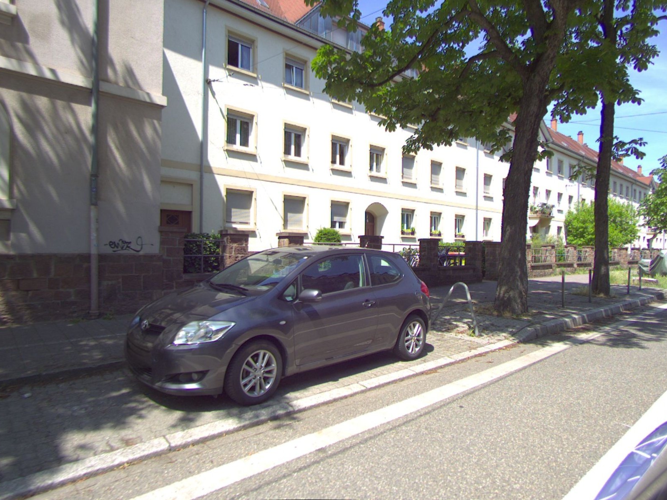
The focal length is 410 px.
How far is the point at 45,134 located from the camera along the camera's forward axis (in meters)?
6.73

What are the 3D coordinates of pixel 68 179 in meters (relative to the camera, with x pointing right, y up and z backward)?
(-4.60, 1.19, -6.97)

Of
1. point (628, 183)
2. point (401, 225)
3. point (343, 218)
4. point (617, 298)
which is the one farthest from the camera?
point (628, 183)

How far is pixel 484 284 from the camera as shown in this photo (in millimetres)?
15302

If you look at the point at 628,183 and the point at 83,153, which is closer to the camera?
the point at 83,153

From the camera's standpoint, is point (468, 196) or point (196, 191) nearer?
point (196, 191)

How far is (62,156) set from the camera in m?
6.89

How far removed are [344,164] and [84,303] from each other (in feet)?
48.5

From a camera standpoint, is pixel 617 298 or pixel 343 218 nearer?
pixel 617 298

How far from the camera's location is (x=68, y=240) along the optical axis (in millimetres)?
6990

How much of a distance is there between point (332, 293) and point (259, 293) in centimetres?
89

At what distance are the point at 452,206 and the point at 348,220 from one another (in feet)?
30.3

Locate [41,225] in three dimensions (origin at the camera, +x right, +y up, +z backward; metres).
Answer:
(-4.91, 0.40, -6.71)

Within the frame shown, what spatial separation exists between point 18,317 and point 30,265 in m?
0.83

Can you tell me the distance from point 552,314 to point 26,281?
991 centimetres

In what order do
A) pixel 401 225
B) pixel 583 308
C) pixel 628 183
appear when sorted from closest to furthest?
1. pixel 583 308
2. pixel 401 225
3. pixel 628 183

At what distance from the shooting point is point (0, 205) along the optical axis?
6275 millimetres

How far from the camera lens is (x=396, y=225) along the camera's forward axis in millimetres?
22595

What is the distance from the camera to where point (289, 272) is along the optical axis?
4.45 meters

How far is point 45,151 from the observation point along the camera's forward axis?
672 centimetres

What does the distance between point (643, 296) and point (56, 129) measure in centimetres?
1607

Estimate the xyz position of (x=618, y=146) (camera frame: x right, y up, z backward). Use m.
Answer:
(8.86, 3.12, -13.36)

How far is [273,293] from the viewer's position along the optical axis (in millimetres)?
4245
